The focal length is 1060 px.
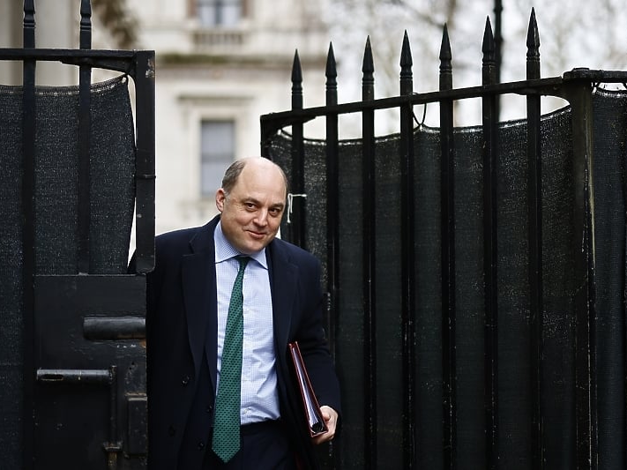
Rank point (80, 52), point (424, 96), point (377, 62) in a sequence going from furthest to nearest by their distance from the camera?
point (377, 62) > point (424, 96) > point (80, 52)

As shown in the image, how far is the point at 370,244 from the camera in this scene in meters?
5.12

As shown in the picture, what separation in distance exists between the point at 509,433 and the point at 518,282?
67cm

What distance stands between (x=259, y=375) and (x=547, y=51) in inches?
793

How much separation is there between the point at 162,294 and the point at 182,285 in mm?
102

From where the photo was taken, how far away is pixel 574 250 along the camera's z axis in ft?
14.0

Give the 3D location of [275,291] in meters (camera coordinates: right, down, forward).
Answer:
(-0.15, 0.23, 4.34)

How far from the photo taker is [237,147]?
101ft

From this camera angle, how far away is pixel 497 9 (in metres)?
9.47

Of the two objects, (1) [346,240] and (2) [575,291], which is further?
(1) [346,240]

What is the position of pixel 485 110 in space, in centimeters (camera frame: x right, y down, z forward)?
(76, -55, 469)

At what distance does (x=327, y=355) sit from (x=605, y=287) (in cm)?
119

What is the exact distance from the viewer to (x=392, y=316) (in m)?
5.08

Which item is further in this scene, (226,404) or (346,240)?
(346,240)

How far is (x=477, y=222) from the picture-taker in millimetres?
4776

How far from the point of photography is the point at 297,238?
18.1ft

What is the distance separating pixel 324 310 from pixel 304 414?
3.95 feet

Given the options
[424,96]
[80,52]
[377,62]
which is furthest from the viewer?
[377,62]

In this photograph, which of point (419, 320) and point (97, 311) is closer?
point (97, 311)

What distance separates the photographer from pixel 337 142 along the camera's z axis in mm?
5269

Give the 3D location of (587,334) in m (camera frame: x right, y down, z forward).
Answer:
(1.09, 0.40, 4.22)

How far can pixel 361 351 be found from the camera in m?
5.24

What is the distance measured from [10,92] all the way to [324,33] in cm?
2752
